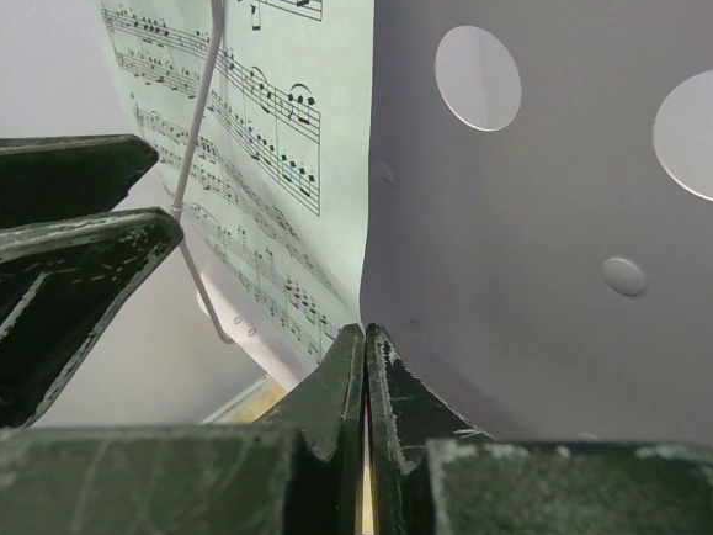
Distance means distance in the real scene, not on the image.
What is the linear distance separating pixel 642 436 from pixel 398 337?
2.76 inches

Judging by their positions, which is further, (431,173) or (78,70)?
(78,70)

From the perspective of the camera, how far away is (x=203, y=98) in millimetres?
165

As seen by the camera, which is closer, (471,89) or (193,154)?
(471,89)

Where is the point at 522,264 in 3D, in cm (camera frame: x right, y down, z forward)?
(3.4, -0.1, 10.8)

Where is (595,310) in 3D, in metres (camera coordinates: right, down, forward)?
(0.045, 0.008, 0.100)

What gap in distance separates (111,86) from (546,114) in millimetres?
554

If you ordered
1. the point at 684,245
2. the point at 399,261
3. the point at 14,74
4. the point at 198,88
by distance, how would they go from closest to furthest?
the point at 684,245
the point at 399,261
the point at 198,88
the point at 14,74

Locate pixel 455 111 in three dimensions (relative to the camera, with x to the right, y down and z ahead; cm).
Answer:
(1.8, -2.9, 9.9)

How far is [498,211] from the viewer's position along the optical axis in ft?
0.345

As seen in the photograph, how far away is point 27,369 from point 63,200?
0.060m

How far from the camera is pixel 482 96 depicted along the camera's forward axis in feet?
0.309

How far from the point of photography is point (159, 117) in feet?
0.691

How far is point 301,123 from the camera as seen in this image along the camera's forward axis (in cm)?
12.2

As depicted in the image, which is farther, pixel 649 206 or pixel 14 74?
pixel 14 74

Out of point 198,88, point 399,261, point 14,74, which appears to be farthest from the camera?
point 14,74

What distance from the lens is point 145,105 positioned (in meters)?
0.217

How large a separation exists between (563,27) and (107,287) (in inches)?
5.52

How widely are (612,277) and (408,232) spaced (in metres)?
0.049

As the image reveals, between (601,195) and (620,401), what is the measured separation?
0.047 m

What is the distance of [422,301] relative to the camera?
0.140 m

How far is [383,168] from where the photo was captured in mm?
121

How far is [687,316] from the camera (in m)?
0.085
